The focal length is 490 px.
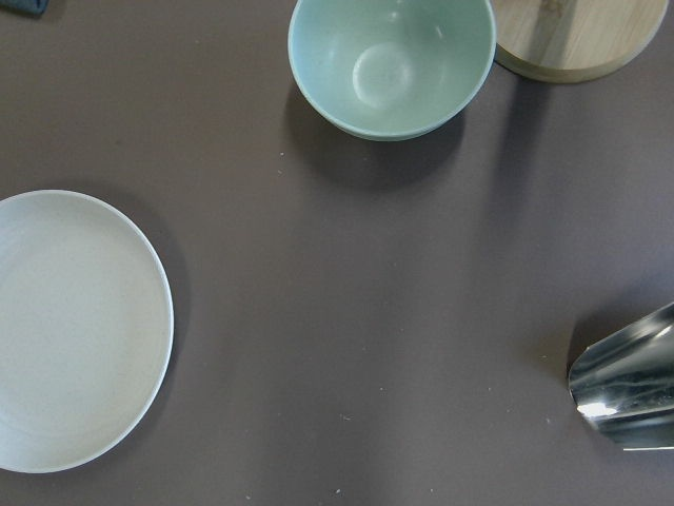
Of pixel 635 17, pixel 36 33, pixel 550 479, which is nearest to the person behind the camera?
pixel 550 479

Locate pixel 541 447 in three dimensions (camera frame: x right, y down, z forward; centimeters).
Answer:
(13.9, 13.4, 33.2)

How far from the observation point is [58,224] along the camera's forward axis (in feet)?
1.233

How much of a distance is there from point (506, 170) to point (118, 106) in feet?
1.005

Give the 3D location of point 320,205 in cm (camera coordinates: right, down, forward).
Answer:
(-1.3, -3.5, 36.6)

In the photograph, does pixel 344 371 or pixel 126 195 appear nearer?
pixel 344 371

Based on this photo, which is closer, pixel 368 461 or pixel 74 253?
pixel 368 461

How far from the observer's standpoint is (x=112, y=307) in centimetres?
36.9

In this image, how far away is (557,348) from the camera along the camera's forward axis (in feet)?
1.113

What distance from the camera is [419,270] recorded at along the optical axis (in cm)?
35.4

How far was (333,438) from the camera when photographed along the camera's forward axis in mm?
345

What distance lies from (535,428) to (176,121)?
1.145 ft

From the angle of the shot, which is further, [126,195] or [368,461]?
[126,195]

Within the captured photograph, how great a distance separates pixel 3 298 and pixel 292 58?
0.287m

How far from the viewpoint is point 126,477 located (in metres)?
0.354

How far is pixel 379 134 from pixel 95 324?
0.832 feet

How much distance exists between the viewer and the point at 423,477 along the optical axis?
1.104ft

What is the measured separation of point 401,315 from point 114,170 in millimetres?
251

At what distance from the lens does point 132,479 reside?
0.354 meters

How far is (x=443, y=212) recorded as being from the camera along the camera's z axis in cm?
35.8

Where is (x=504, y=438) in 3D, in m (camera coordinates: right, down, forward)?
(0.115, 0.128, 0.335)

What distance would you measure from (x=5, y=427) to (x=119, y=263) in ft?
0.475

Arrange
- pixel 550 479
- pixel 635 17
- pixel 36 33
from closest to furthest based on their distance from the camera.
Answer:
pixel 550 479 → pixel 635 17 → pixel 36 33
